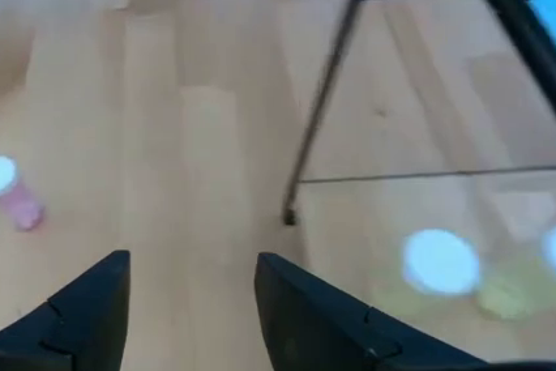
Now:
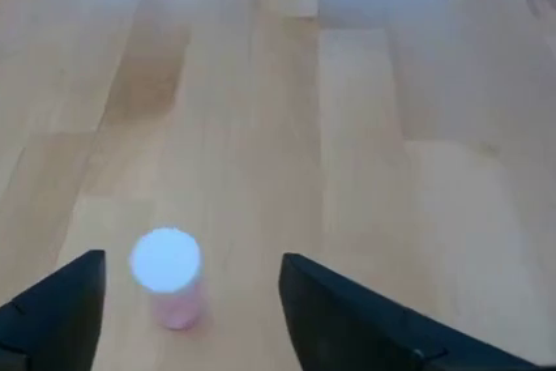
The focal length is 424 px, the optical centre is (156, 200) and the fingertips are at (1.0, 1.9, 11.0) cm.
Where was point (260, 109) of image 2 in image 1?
[84, 81]
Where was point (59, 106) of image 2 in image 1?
out of view
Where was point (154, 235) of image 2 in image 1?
out of view
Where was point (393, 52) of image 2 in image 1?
[177, 30]
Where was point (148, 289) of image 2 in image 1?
out of view
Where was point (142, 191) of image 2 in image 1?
[3, 147]
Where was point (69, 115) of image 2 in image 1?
out of view
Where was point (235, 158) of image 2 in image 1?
[67, 117]
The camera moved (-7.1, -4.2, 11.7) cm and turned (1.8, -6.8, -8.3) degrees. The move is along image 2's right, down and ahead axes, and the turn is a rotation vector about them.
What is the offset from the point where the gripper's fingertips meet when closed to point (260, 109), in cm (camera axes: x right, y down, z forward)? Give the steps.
In image 1: (84, 81)
Lens distortion: small
Without the rotation = (84, 81) rotated by (-1.8, 6.8, 8.3) degrees = (152, 91)
Shift in x = 152 - 260 = -108 px
Pixels from centre = 152 - 156 = -4 px
Depth = (focal length * move right - pixels from centre * move ahead) / shift = (424 * (-7.1) - (-4) * 11.7) / (-108) = (-3010.4 - (-46.8)) / (-108) = -2963.6 / (-108) = 27.4 cm
Right of the camera = (x - centre x) * depth / focal length = (260 - 156) * 27.4 / 424 = 6.7 cm
Down from the camera = (y - centre y) * depth / focal length = (109 - 200) * 27.4 / 424 = -5.9 cm
From the fingertips = (right, down, depth) - fingertips = (6.7, -5.9, 27.4) - (1.0, 1.9, 11.0) = (5.7, -7.8, 16.4) cm
Between the fingers? no
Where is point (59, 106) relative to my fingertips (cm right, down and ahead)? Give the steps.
In image 1: out of view, so can't triangulate
Depth: about 29.9 cm
Right of the camera = (x - centre x) * depth / focal length = (59 - 156) * 29.9 / 424 = -6.8 cm
Down from the camera = (y - centre y) * depth / focal length = (106 - 200) * 29.9 / 424 = -6.6 cm
From the fingertips = (right, down, depth) - fingertips = (-6.8, -6.6, 29.9) - (1.0, 1.9, 11.0) = (-7.8, -8.5, 18.9) cm
Between the fingers? no
